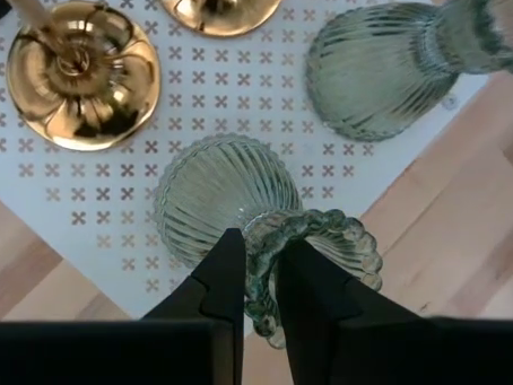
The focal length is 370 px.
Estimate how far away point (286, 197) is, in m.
0.14
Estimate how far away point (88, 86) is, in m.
0.17
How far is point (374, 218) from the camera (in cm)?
38.6
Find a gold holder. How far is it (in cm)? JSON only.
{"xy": [220, 7], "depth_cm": 17.8}
